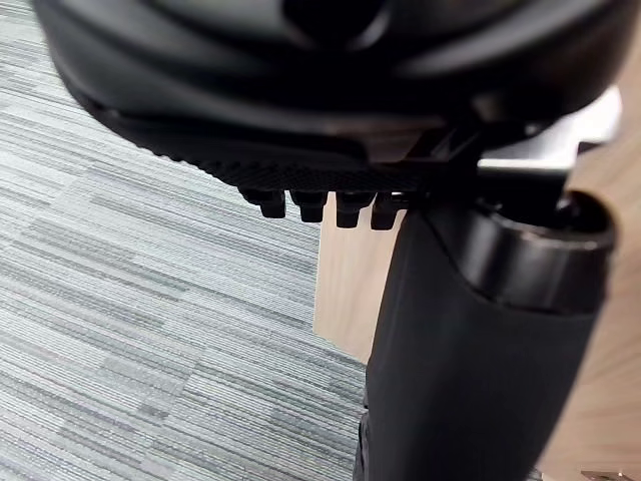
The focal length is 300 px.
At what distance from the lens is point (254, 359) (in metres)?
0.538

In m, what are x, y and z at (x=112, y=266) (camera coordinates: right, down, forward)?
(-0.447, 0.021, 0.612)

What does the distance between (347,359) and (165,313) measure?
352 millimetres

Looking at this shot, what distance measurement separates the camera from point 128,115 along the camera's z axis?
0.045m

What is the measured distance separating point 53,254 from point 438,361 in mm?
819

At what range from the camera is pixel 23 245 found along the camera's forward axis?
0.622m

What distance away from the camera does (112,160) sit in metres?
0.766

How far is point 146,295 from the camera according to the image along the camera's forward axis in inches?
22.96

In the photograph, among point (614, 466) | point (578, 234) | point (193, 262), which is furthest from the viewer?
point (193, 262)

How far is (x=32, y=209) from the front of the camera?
0.670 m

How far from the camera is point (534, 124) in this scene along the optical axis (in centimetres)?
4.4

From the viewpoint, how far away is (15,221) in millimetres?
651

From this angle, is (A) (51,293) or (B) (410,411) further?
(A) (51,293)

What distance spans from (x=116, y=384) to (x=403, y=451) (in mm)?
601

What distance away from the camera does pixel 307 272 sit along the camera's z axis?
640mm

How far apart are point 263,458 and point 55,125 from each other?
100.0 cm

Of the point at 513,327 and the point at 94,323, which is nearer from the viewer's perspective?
the point at 513,327

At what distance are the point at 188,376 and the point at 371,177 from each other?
1.854 feet

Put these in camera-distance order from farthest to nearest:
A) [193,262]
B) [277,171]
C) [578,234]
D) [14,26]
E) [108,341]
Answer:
[14,26] > [193,262] > [108,341] > [277,171] > [578,234]

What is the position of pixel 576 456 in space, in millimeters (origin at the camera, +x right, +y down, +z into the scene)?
(269, 221, 324)

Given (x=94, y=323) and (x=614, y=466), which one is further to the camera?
(x=94, y=323)

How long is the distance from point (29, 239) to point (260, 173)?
0.844 metres

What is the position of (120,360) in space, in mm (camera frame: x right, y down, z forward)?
(-366, 180, 519)
